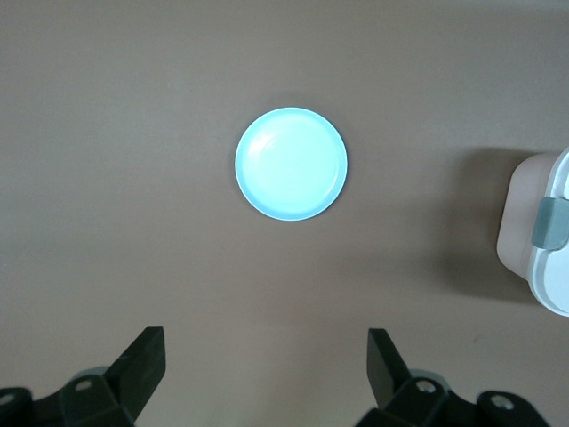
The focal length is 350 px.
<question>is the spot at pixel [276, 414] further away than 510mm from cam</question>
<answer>Yes.</answer>
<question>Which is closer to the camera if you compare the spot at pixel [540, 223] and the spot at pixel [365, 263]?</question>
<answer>spot at pixel [540, 223]</answer>
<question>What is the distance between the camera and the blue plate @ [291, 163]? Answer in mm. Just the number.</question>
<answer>581</answer>
